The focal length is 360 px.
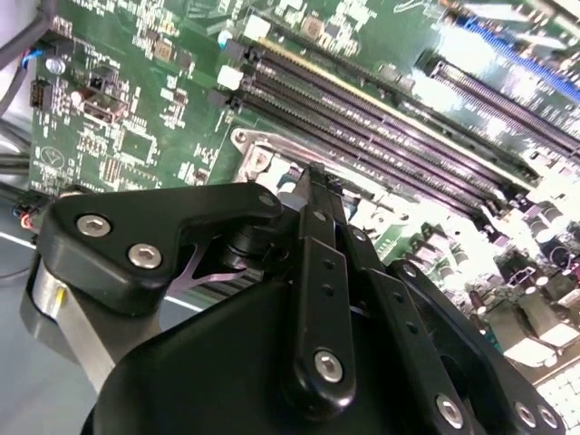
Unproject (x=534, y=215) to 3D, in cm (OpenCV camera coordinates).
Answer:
(11.3, 0.0, 16.3)

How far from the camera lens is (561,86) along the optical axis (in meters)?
0.14

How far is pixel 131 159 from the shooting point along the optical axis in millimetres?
185

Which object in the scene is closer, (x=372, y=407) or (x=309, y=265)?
(x=372, y=407)

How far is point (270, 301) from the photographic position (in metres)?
0.08

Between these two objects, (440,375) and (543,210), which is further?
(543,210)

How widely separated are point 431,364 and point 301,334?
30 millimetres

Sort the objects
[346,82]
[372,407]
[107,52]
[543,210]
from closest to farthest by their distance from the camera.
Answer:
[372,407] → [346,82] → [107,52] → [543,210]

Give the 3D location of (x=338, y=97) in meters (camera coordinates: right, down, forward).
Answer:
(0.022, -0.051, 0.156)

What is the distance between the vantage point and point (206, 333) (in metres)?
0.07

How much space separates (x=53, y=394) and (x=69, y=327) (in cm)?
13.0

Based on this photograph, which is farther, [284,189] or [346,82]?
[284,189]

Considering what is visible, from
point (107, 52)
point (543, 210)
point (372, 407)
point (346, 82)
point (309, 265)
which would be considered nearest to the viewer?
point (372, 407)

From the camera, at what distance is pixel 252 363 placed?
0.212 feet

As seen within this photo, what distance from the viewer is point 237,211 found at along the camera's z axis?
10.0 centimetres

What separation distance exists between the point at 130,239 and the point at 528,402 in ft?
0.31

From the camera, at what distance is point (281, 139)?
0.559 ft

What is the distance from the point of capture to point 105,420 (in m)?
0.05

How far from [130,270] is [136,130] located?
128 mm

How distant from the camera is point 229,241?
0.350ft

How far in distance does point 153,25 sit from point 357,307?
138 millimetres

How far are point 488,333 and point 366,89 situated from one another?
189mm

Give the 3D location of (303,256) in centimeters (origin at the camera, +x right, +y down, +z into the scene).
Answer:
(0.4, 1.0, 9.1)
